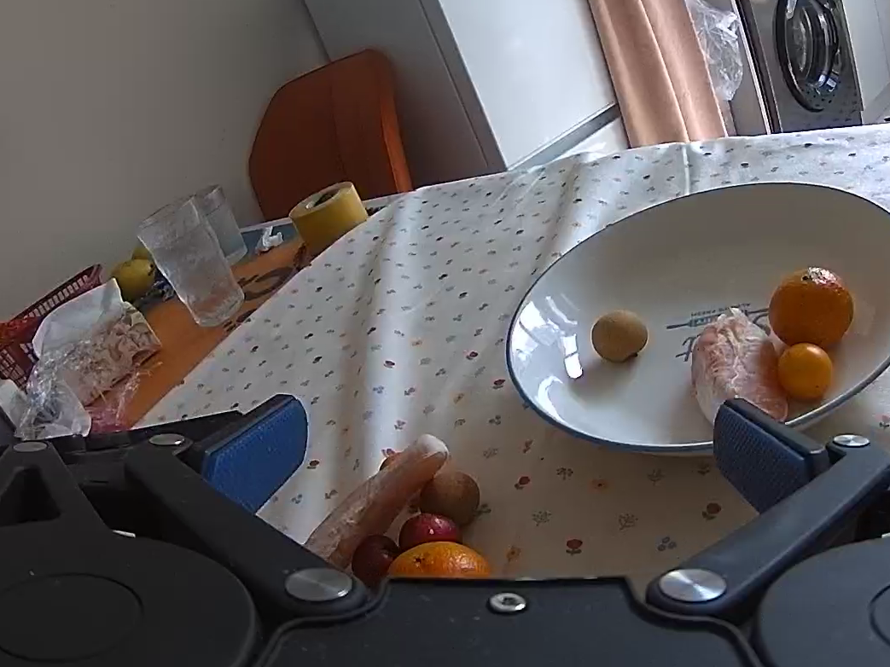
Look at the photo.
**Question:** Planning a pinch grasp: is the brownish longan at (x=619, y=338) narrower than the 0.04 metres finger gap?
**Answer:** Yes.

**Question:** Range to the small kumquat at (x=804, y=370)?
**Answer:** That's 23.5 centimetres.

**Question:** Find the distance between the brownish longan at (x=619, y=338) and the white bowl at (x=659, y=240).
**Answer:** I get 8.4 centimetres.

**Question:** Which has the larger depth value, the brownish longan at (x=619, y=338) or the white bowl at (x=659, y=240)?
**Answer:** I'd go with the white bowl.

